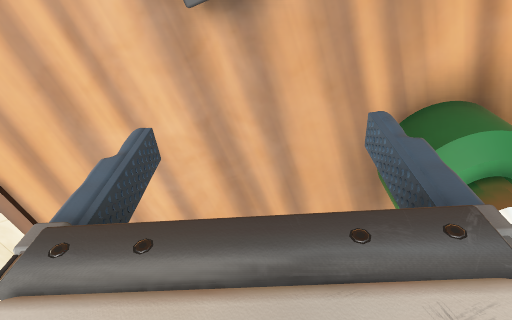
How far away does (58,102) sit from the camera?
23.3cm

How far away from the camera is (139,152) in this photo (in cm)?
14.3

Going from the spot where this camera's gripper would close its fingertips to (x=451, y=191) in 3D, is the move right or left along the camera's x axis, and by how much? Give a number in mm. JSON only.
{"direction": "right", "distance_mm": 60}

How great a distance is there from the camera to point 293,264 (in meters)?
0.065

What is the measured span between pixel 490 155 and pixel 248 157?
163 mm

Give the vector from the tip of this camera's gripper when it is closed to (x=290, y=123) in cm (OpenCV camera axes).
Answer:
(2.5, -1.6, 7.6)

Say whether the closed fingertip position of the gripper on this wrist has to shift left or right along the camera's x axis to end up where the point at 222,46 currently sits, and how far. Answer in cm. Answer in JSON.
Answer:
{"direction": "left", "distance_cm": 2.5}

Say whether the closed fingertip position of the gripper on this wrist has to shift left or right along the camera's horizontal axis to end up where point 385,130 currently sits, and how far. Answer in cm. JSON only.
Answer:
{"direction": "right", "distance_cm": 5.6}

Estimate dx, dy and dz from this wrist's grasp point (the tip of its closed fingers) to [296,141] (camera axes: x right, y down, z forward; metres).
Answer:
(0.031, -0.002, 0.084)

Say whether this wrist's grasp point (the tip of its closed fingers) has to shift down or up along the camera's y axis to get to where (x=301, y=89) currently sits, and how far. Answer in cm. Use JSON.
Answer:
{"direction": "up", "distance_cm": 3.9}

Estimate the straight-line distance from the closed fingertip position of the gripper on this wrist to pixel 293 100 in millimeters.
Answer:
77

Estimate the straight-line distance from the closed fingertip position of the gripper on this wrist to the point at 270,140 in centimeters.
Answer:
8.5

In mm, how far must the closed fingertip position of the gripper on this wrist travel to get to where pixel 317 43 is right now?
88

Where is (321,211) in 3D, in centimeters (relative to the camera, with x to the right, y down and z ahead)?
(6.1, 4.8, 28.7)

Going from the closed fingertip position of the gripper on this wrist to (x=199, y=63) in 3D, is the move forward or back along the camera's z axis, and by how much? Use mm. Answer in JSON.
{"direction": "forward", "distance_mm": 52}

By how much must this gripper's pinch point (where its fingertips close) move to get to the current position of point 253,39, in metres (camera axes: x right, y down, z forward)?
(-0.004, -0.068, 0.043)

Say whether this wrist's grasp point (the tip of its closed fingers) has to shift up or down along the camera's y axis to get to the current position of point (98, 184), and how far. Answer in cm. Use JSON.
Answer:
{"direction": "down", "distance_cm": 2.2}

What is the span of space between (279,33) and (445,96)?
0.130m

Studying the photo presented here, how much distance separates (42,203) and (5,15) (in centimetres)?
16.4

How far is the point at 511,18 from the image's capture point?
0.646 feet
